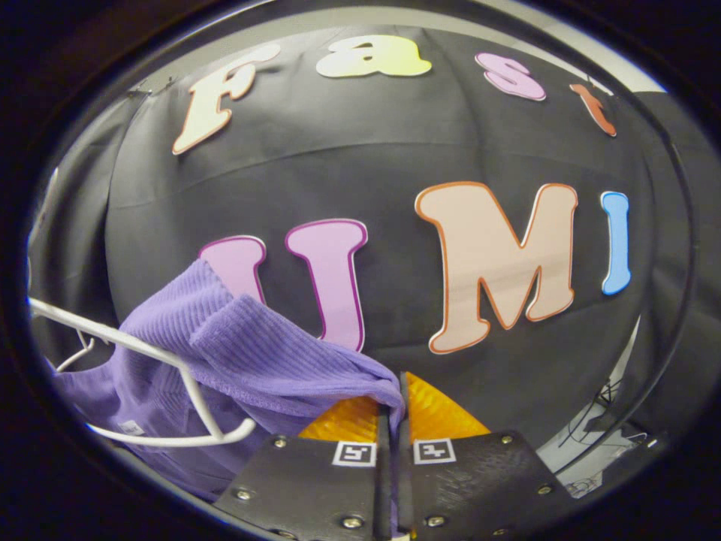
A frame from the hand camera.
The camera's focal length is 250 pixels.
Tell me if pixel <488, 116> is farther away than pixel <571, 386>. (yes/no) No
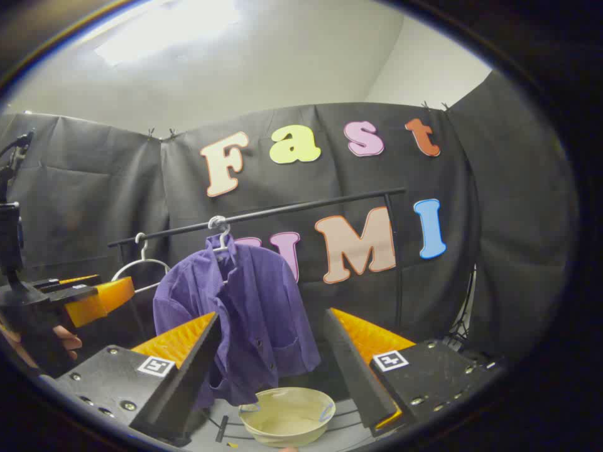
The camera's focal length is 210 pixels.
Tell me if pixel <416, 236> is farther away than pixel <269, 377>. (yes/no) Yes
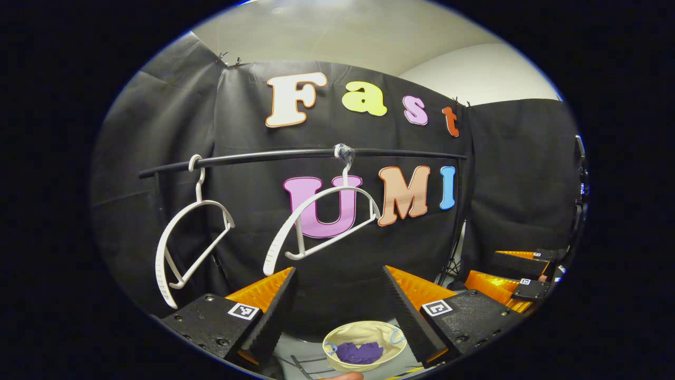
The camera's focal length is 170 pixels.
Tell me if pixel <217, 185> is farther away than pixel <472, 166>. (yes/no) No
